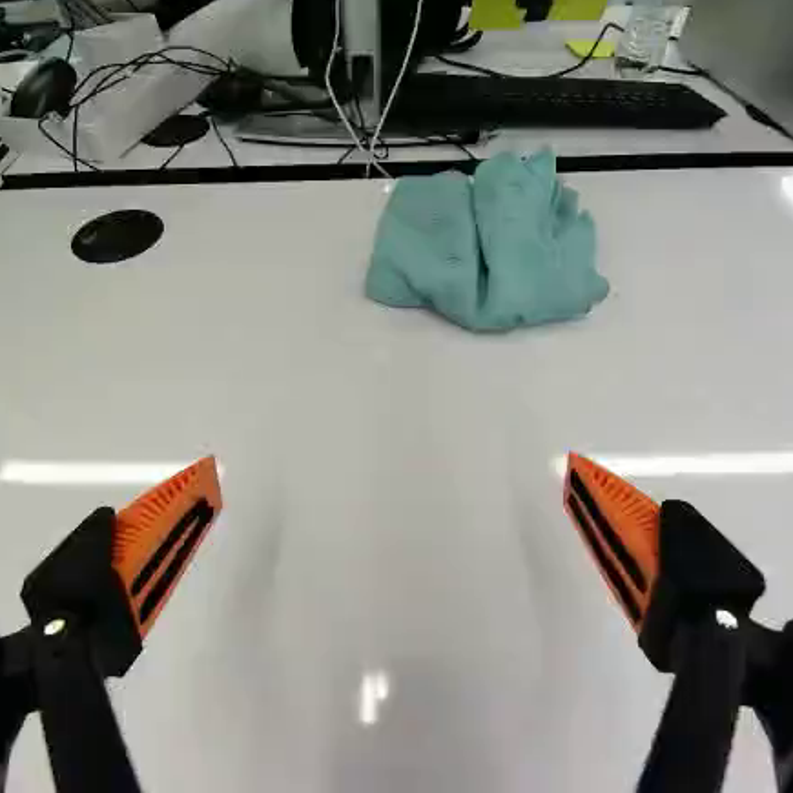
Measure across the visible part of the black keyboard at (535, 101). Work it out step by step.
Real size: about 41.1 cm
Edges: (396, 101), (708, 101)
Size in the image = 708 - 396 = 312 px
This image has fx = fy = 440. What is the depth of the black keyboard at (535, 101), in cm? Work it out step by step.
Distance from the camera = focal length * real size / size in the image = 440 * 41.1 / 312 = 58.0 cm
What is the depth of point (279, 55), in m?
0.598
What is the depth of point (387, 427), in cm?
31.0
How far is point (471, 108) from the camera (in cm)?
54.3
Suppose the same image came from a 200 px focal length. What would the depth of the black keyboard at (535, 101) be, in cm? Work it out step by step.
Distance from the camera = focal length * real size / size in the image = 200 * 41.1 / 312 = 26.3 cm
